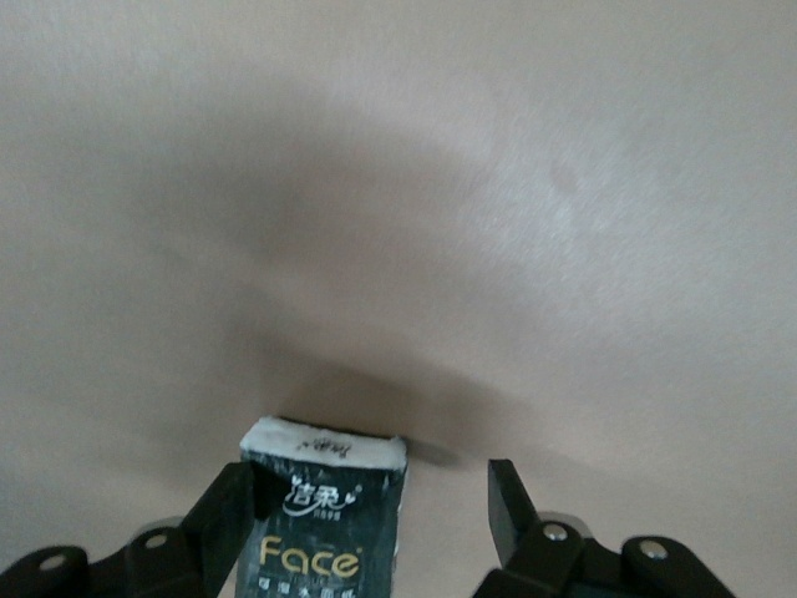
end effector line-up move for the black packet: 1.3 centimetres to the left, 1.3 centimetres down.
